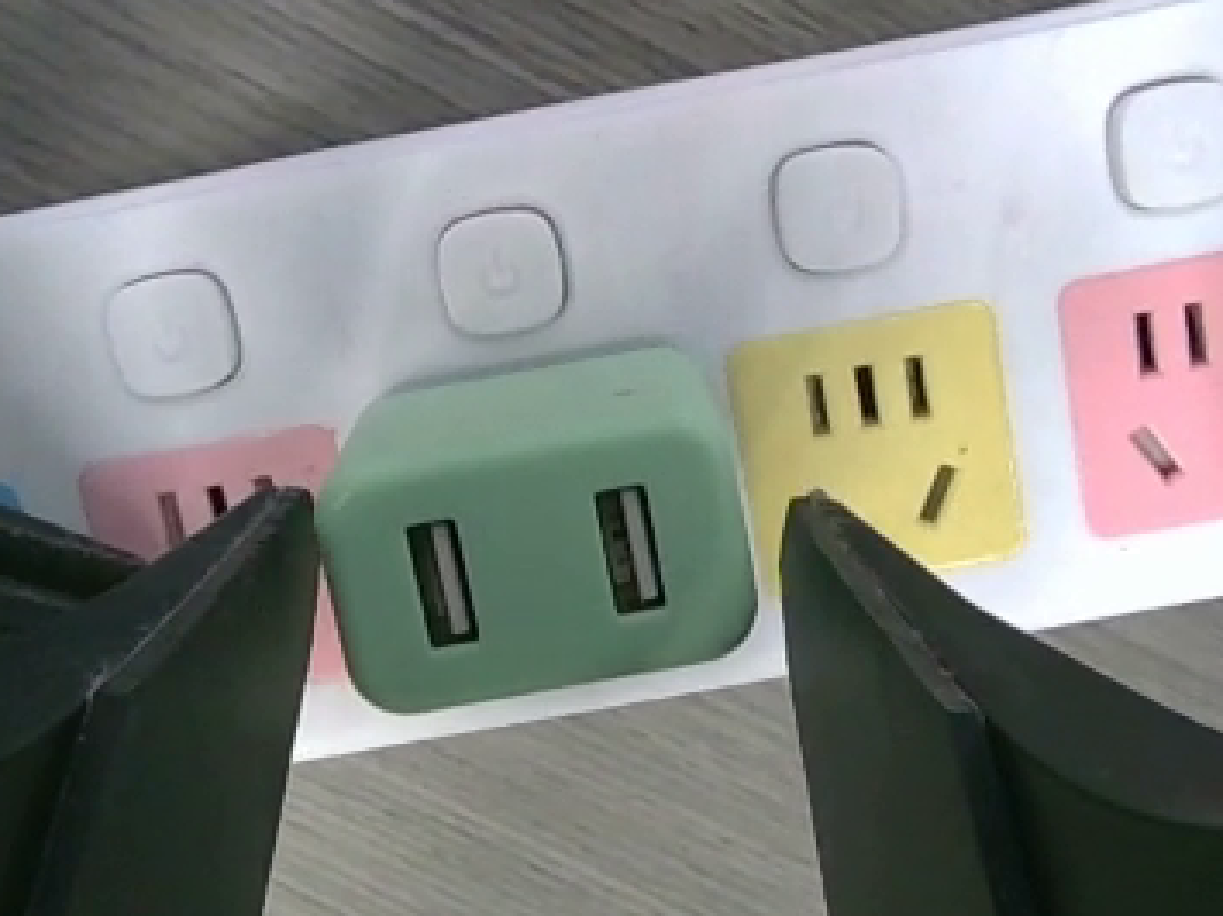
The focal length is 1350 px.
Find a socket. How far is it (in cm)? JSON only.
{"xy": [1186, 359], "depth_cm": 16.7}
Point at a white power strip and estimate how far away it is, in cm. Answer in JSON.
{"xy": [1024, 160], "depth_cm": 16.4}
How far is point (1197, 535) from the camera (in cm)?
17.1
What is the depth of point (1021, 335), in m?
0.17
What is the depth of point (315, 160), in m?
0.17
